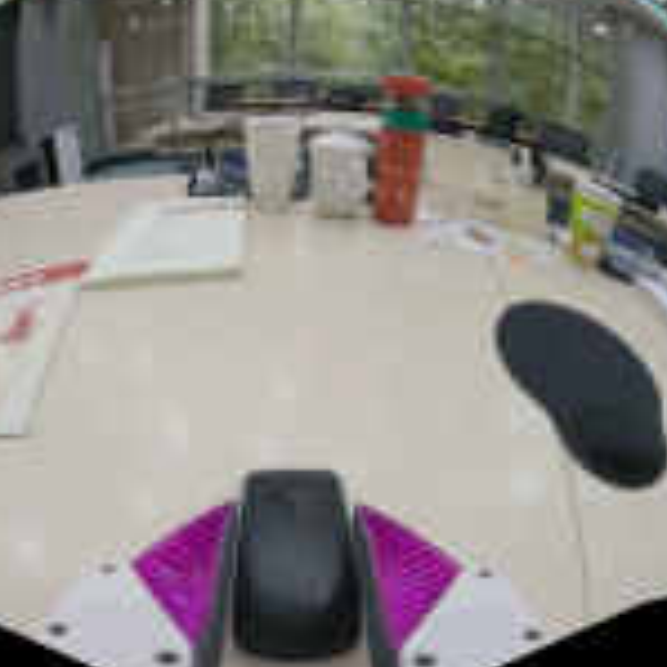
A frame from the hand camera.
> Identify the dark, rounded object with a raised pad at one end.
It is a mouse pad with a wrist rest.
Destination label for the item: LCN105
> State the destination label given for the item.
The destination label is LCN105.
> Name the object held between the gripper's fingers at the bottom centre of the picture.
It is a black computer mouse.
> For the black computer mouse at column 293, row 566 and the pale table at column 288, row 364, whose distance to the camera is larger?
pale table
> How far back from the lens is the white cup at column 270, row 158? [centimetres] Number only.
49.7
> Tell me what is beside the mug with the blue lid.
The mug's lid is white, not blue; a red bottle is beside it.
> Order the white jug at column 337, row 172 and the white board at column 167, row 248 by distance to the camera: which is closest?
white board
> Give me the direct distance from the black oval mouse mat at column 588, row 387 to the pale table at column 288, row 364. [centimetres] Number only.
26.5
